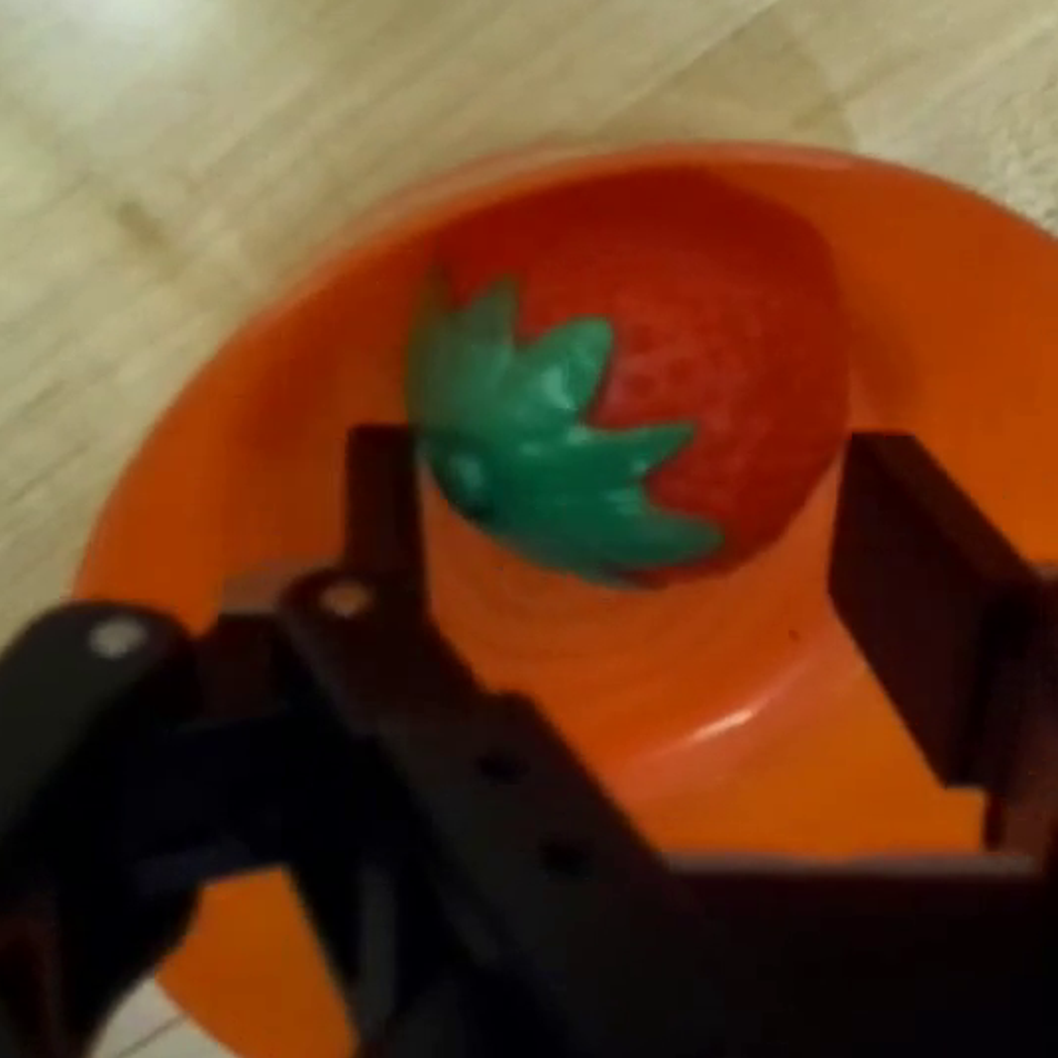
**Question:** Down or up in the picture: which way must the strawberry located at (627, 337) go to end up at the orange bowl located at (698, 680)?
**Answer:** down

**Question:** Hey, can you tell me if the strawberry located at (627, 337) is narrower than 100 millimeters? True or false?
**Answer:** true

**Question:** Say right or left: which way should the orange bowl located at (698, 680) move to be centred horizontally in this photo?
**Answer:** left

